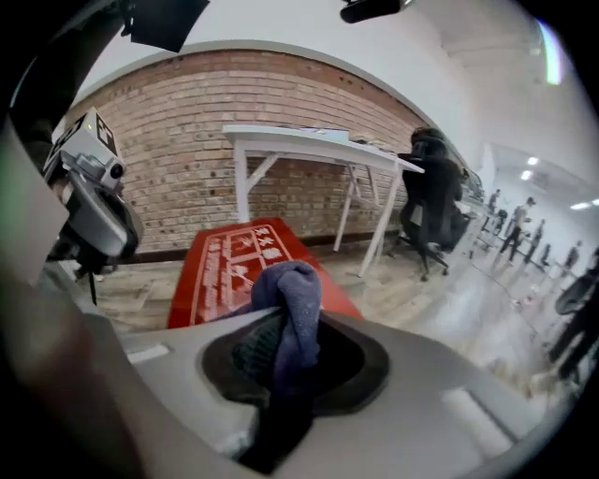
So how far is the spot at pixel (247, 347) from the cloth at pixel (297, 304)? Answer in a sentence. The Euclidean distance from the spot at pixel (247, 347) to the cloth at pixel (297, 304) measures 4.0 centimetres.
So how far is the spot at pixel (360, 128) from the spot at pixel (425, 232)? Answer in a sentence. The Euclidean distance from the spot at pixel (360, 128) to the spot at pixel (425, 232) measures 96.3 centimetres.
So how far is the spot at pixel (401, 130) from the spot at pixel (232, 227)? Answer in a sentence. The Euclidean distance from the spot at pixel (401, 130) to the spot at pixel (232, 227) measures 170.0 centimetres.
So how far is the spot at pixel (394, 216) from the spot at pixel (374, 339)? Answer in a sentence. The Euclidean distance from the spot at pixel (394, 216) to the spot at pixel (374, 339) measures 186.1 centimetres.
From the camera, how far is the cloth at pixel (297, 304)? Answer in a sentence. From the lens, the cloth at pixel (297, 304) is about 8.9 centimetres away.
